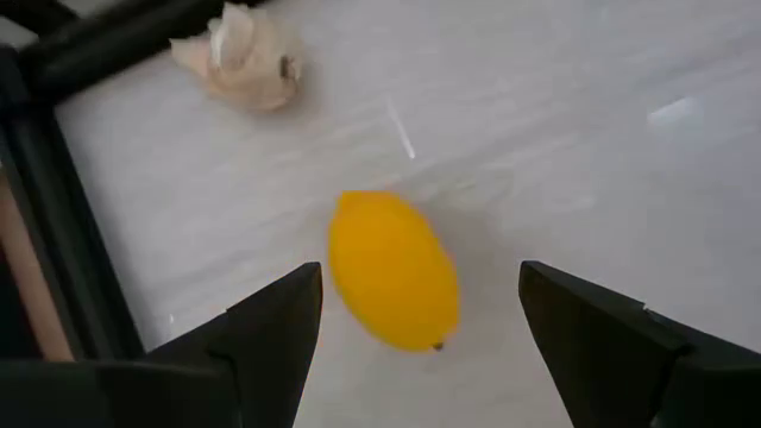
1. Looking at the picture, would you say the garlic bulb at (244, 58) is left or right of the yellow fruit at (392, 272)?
left
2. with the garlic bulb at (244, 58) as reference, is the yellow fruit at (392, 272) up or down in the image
down
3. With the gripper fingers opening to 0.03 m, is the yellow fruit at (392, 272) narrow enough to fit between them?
no
